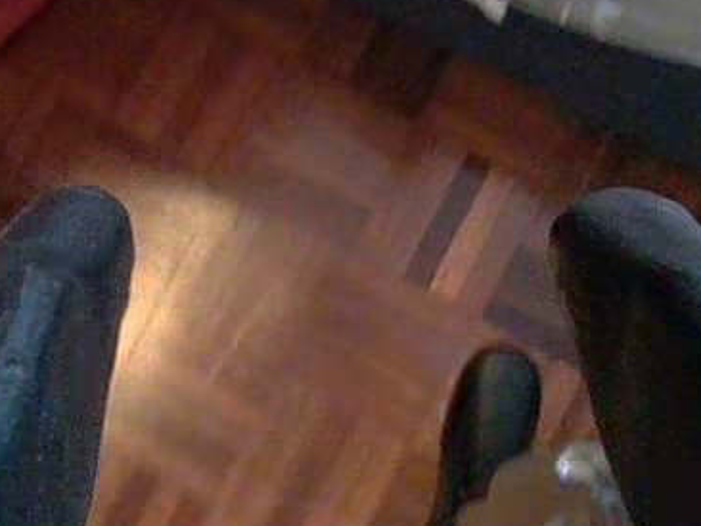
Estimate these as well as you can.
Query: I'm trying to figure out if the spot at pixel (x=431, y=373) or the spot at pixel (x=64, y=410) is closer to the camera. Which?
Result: The closer one is the spot at pixel (x=64, y=410).
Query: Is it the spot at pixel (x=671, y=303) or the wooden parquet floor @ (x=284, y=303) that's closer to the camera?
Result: The spot at pixel (x=671, y=303), I think.
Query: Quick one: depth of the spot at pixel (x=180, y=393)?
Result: Somewhere near 67.0 cm.
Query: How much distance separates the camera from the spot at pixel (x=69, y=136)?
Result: Close to 67.6 cm.
